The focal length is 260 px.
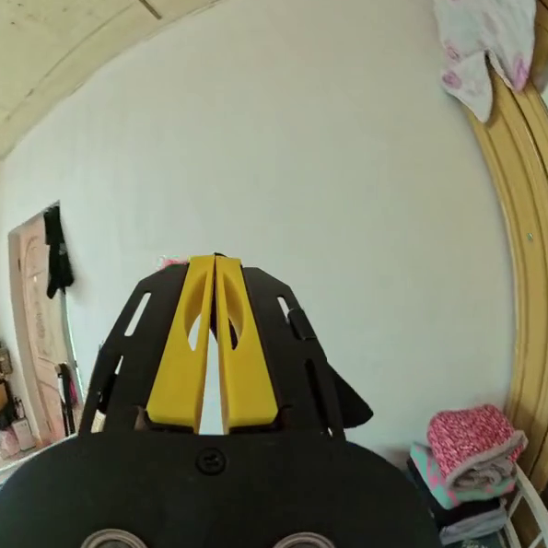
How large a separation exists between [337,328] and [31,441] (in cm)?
301.7

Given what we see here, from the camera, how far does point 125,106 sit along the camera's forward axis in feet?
4.196

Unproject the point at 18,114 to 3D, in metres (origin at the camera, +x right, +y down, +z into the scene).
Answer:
(-2.400, -1.608, 1.391)

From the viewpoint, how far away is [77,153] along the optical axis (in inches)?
53.90

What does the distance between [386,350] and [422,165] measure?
75.2 cm

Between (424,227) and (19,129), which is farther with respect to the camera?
(19,129)

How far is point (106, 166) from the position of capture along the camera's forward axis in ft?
4.239

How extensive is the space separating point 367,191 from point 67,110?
2.359 m

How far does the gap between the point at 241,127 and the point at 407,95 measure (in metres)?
0.802

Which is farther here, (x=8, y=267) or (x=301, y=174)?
(x=8, y=267)

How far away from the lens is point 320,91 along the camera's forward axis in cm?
104.0

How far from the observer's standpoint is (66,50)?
1.073 m

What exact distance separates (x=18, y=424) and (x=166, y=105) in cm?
311.1

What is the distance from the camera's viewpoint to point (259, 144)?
1.097m

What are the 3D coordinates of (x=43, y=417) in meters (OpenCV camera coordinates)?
(-2.019, 1.392, 1.530)

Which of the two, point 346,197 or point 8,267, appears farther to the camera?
point 8,267

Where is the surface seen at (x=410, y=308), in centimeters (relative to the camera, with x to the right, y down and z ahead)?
(54.3, 13.7, 97.1)

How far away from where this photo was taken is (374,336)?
99.9cm

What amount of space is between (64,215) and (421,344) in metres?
2.186

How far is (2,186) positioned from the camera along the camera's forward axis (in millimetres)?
1709

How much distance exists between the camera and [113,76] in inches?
52.21
